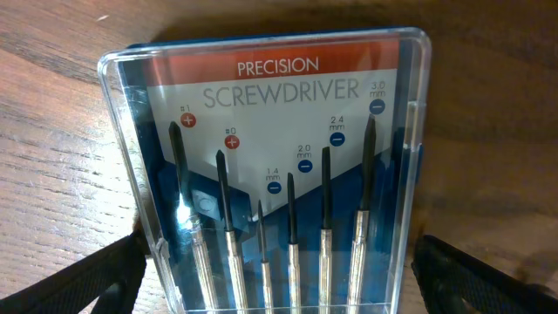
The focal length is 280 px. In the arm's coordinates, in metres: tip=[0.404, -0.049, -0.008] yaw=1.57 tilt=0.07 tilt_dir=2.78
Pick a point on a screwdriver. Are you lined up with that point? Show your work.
Screwdriver: pixel (183, 174)
Going straight down, the gripper lands at: (275, 259)
Offset right in the picture: about -0.027 m
Offset up in the picture: about 0.033 m
Picture right, in the arm's axes = (cos(yaw), sin(yaw)) = (cos(1.57), sin(1.57)) = (0.001, 1.000)
Picture up, in the arm's axes = (-sin(yaw), cos(yaw)) = (-1.000, 0.001)
Move = offset right * picture right + offset up * picture up = -0.027 * (0.001, 1.000) + 0.033 * (-1.000, 0.001) = (-0.033, -0.027) m
New position = tip + move = (0.404, -0.049) + (-0.033, -0.027) = (0.371, -0.076) m
Length of the move = sqrt((-0.033)^2 + (-0.027)^2) = 0.043 m
Lined up (within 0.02 m)? 0.043 >= 0.02, so no
